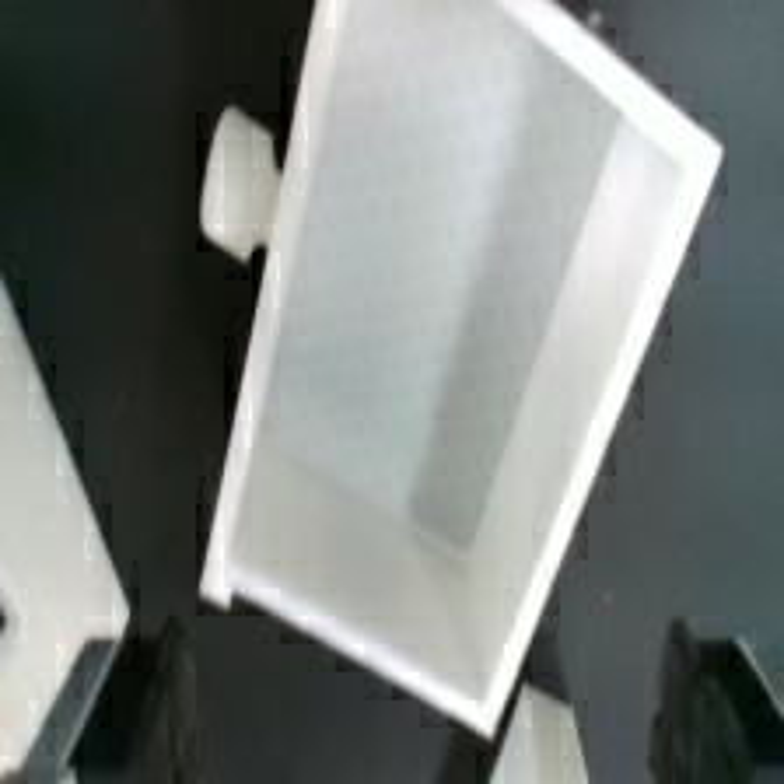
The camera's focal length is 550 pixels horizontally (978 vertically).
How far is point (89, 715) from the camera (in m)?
0.07
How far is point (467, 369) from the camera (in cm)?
17.7
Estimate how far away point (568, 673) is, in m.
0.21
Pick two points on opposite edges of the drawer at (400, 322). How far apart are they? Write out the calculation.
Physical size: about 8.8 cm
Opposite edges: (266, 269), (621, 410)
Apparent size = sqrt((621 - 266)^2 + (410 - 269)^2) = 382 px
